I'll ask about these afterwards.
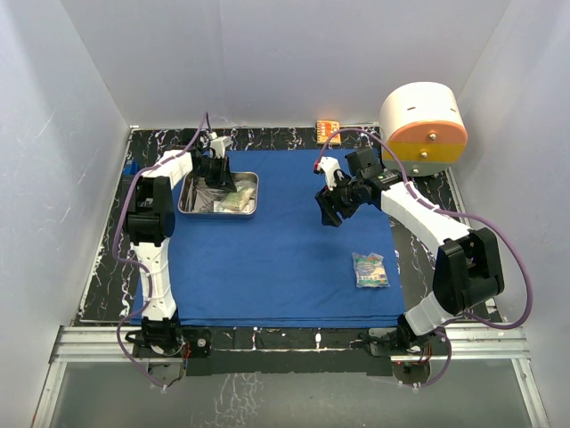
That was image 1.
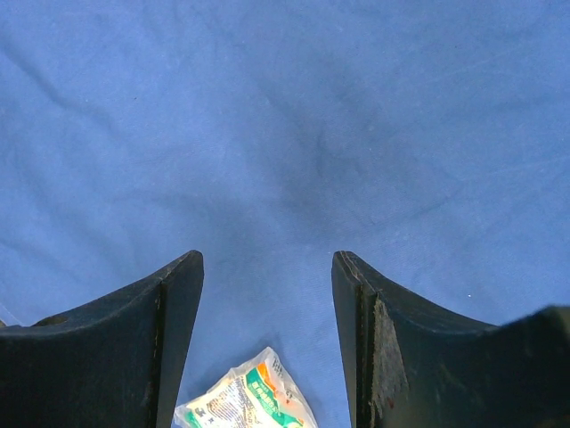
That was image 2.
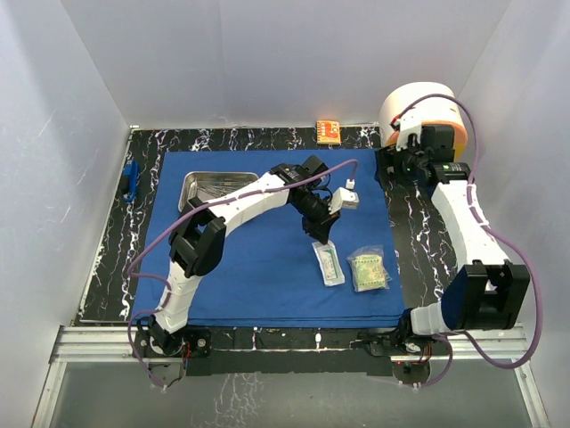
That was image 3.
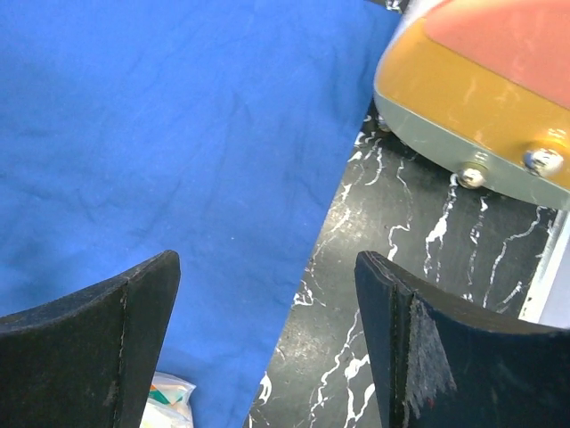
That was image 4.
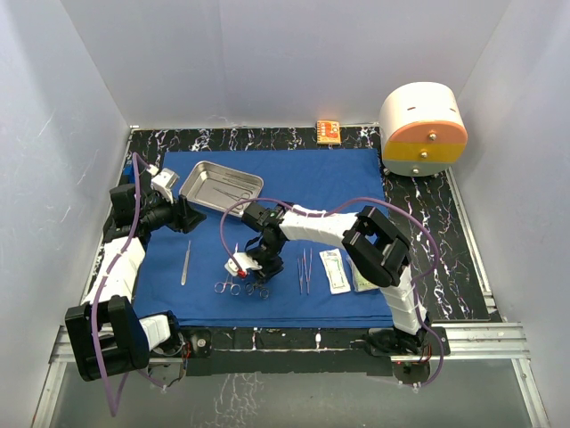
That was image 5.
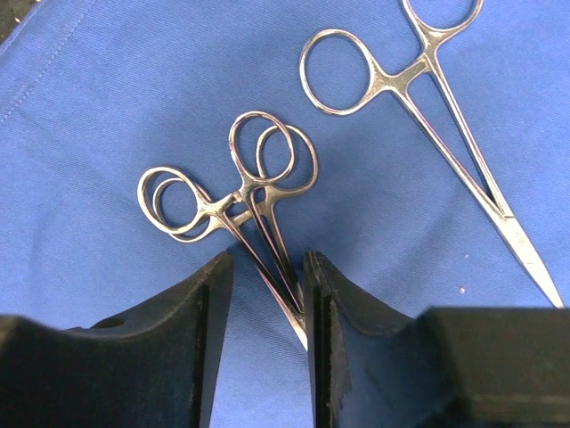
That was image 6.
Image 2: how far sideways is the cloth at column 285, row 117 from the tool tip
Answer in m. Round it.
right by 0.01 metres
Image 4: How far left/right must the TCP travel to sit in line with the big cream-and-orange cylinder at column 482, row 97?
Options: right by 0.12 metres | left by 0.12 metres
right by 0.12 metres
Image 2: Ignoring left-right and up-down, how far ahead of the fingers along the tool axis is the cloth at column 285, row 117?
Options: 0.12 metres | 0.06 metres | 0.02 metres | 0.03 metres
0.12 metres
